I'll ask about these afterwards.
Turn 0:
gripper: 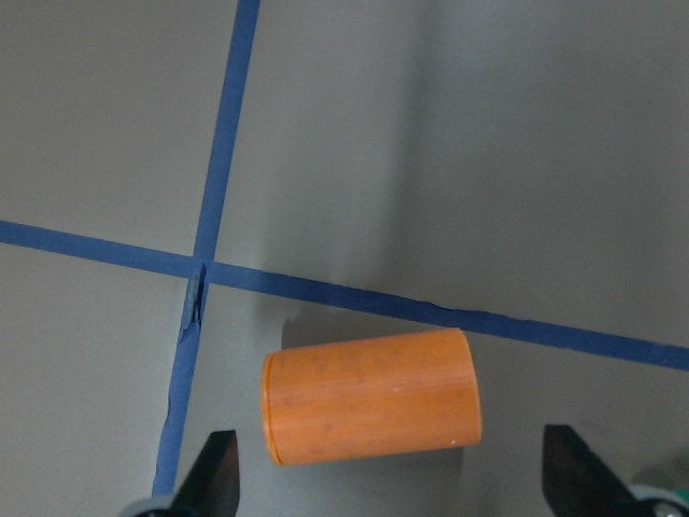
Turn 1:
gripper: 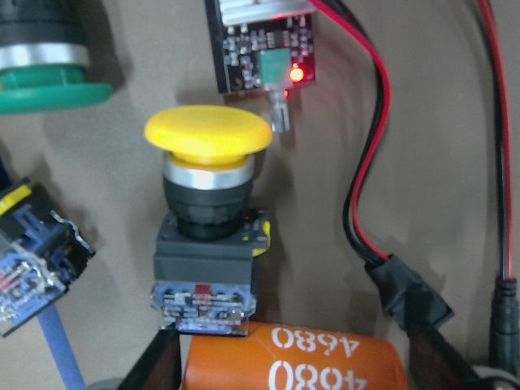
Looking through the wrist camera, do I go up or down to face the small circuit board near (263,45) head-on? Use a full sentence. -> From the wrist cam's viewpoint, getting the tool on the small circuit board near (263,45) means going up.
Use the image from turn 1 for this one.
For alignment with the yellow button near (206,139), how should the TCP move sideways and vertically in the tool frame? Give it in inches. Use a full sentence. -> For a straight-on approach to the yellow button near (206,139), shift the end effector 1.1 in to the left and 3.1 in up.
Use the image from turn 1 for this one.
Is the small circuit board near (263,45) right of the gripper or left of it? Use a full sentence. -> The small circuit board near (263,45) is positioned to the gripper's left.
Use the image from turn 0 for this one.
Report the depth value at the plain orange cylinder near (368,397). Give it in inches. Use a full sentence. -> The plain orange cylinder near (368,397) sits 7.1 in from the camera.
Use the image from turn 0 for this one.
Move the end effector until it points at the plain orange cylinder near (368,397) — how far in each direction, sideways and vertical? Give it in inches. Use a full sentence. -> In its own frame, the gripper should go toward the plain orange cylinder near (368,397) by 0.2 in to the left and 0.2 in up.
